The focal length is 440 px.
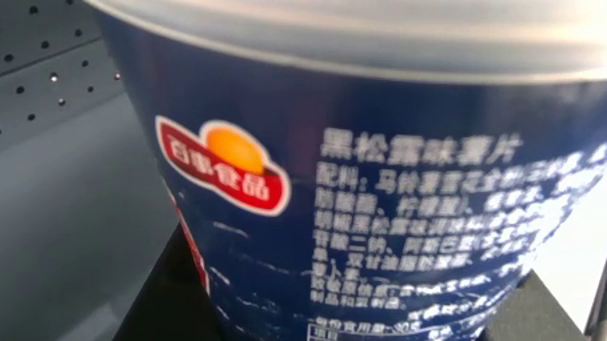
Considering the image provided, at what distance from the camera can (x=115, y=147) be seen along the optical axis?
316mm

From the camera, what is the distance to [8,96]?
285mm

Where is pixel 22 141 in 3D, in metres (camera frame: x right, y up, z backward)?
(-0.201, 0.021, -0.305)

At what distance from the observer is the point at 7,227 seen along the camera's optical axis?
24.9 cm

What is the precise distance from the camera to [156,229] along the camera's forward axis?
0.272 meters

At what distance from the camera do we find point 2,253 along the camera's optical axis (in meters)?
0.237

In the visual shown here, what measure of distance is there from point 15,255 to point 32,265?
1.2 cm

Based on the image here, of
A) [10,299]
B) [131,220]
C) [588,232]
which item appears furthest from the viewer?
[588,232]

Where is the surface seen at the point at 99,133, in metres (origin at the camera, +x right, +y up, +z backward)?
(-0.154, 0.028, -0.323)

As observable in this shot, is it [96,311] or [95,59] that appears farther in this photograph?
[95,59]

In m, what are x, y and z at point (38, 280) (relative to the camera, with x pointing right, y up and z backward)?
(-0.144, -0.060, -0.231)

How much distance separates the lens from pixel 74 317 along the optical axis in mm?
222

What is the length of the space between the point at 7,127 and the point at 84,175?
0.212 feet

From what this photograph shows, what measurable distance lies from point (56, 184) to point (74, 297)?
0.285 ft

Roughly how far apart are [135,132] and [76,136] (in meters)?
0.041

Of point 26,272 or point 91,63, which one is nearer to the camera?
point 26,272

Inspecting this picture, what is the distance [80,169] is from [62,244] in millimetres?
63

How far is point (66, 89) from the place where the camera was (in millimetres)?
318

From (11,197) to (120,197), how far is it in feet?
0.213

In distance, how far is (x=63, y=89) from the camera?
31.6 cm

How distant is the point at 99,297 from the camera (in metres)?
0.232

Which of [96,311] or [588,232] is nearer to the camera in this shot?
[96,311]

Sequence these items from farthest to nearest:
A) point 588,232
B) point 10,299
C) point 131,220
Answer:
point 588,232 > point 131,220 > point 10,299
